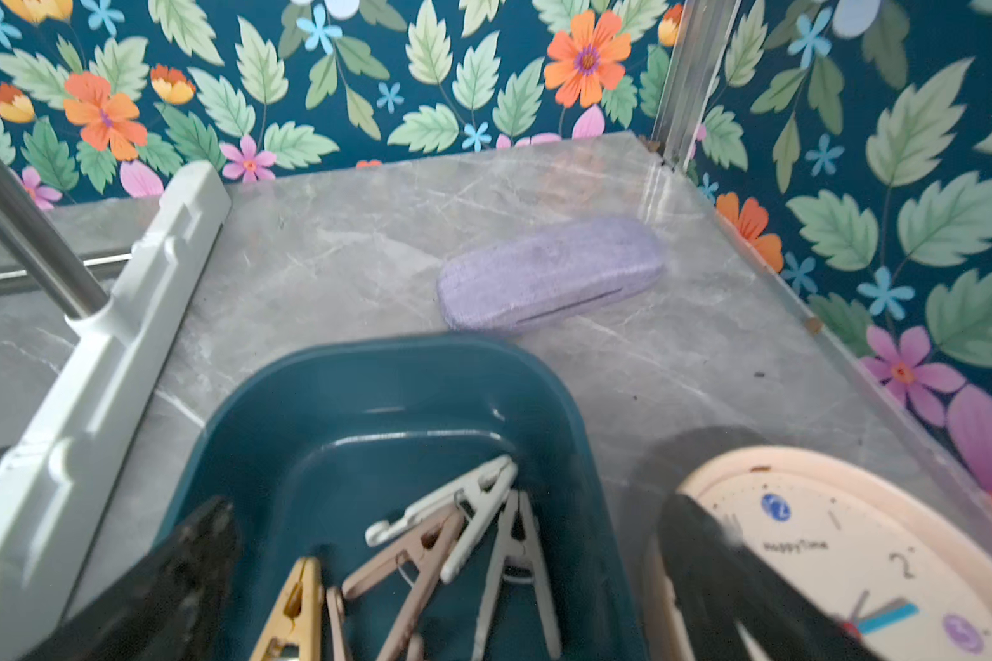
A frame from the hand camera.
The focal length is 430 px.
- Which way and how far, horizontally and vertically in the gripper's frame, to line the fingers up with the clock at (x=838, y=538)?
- Right: 15.2 cm, down: 6.9 cm
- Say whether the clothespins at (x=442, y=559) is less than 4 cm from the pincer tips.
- Nope
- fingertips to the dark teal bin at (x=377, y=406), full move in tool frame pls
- Left: 3.3 cm, down: 6.8 cm, forward: 10.9 cm
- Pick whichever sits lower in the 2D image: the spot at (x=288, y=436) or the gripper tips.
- The gripper tips
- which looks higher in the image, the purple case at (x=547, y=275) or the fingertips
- The purple case at (x=547, y=275)
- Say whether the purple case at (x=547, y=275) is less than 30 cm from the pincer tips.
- Yep
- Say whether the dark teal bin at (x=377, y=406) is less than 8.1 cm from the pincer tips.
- Nope
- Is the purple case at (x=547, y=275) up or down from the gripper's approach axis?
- Down
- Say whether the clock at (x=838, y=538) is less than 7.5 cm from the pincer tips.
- Nope
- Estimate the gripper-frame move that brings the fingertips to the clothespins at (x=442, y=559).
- Right: 0.1 cm, down: 9.4 cm, forward: 5.0 cm
